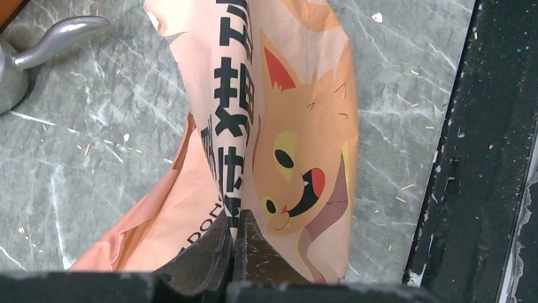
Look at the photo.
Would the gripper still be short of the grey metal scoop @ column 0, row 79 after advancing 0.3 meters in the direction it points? Nope
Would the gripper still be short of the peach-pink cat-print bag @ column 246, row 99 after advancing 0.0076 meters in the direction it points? Yep
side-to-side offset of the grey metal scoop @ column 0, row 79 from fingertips 21.8 centimeters left
